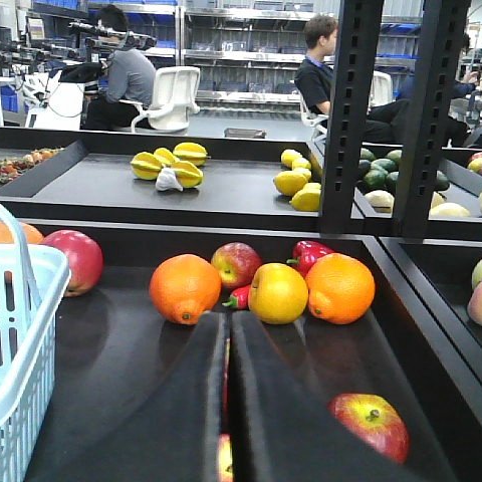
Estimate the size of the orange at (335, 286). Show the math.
Actual span ≈ 9.4 cm
Endpoints: (306, 276), (372, 300)
Apparent span = sqrt((372 - 306)^2 + (300 - 276)^2) = 70 px
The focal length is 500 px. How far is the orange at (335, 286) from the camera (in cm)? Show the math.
Distance = focal length * actual span / apparent span = 500 * 9.4 / 70 = 67.1 cm
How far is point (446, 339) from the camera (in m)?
0.549
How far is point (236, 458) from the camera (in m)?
0.096
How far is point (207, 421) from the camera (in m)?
0.073
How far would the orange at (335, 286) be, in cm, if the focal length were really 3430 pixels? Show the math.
Distance = focal length * actual span / apparent span = 3430 * 9.4 / 70 = 460.6 cm
